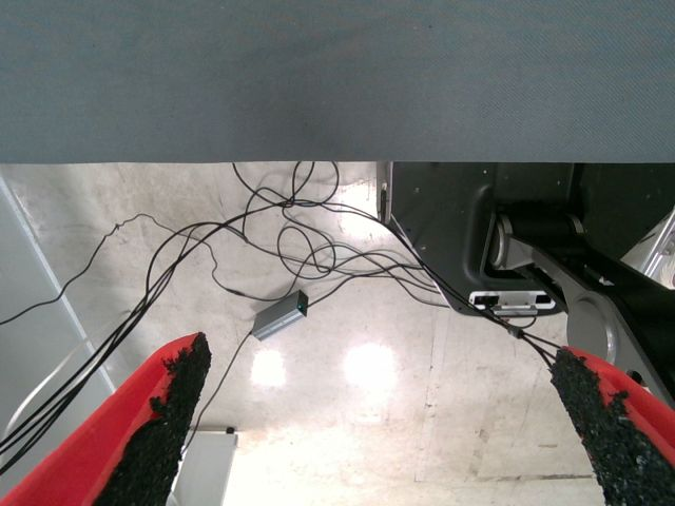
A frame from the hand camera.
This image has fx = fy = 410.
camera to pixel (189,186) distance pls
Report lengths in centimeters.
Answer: Roughly 120.0 centimeters.
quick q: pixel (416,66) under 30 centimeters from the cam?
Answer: Yes.
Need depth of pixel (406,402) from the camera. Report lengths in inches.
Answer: The camera is 70.8 inches from pixel (406,402).
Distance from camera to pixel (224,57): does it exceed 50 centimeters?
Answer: No.
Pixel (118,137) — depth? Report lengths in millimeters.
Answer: Somewhere near 210 millimeters.
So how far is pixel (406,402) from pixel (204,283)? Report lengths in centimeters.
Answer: Best guess: 101.0 centimeters.
